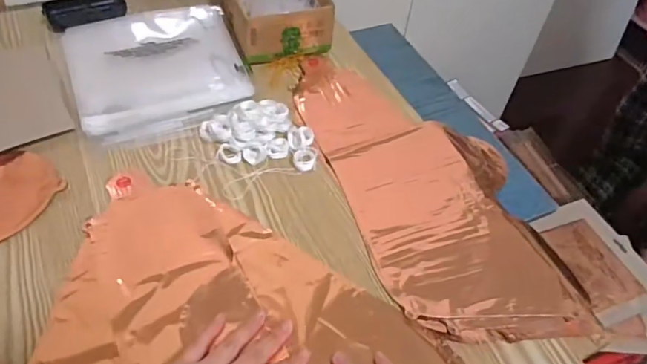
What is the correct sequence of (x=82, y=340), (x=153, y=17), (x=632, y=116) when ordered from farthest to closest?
1. (x=632, y=116)
2. (x=153, y=17)
3. (x=82, y=340)

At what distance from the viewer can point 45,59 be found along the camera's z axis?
2.119 ft

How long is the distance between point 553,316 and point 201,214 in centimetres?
36.1

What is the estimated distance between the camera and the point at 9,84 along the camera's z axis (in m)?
0.605

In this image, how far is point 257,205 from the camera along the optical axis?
0.525m

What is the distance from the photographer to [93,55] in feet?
2.131

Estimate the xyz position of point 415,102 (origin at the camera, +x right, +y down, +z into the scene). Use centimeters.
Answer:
(13.0, -11.2, 69.5)

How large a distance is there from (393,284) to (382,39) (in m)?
0.426

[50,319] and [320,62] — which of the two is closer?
[50,319]

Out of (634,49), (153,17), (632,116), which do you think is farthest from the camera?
(634,49)

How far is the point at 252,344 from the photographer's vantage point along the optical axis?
42.2 cm

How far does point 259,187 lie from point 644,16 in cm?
259.0

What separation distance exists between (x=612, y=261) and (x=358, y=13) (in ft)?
2.239

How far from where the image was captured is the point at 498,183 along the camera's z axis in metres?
0.585

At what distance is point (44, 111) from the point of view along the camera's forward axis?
0.579 m

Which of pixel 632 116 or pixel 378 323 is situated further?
pixel 632 116

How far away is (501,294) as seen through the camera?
478 mm

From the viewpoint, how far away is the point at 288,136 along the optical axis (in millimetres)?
582

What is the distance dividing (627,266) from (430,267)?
16.93 inches

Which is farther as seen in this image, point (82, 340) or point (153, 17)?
point (153, 17)

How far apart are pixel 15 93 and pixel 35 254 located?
9.21 inches

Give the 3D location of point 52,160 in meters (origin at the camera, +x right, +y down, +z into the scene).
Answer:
(-0.299, -0.024, 0.539)

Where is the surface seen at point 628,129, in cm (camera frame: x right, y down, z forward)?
(76.7, -13.1, 122.9)
